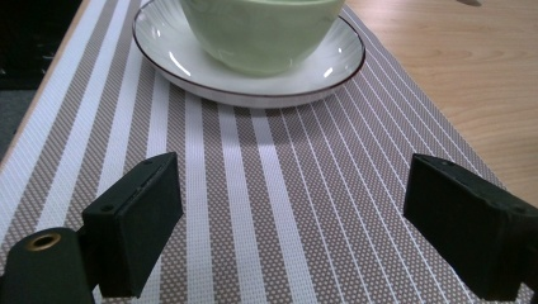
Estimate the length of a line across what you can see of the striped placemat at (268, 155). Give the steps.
Real size ~ 30.2 cm
Endpoints: (15, 146), (483, 163)
Size in pixels = sqrt((483 - 15)**2 + (163 - 146)**2) = 468 px
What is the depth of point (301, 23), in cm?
16.4
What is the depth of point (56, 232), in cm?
6.0
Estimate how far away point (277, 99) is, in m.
0.168
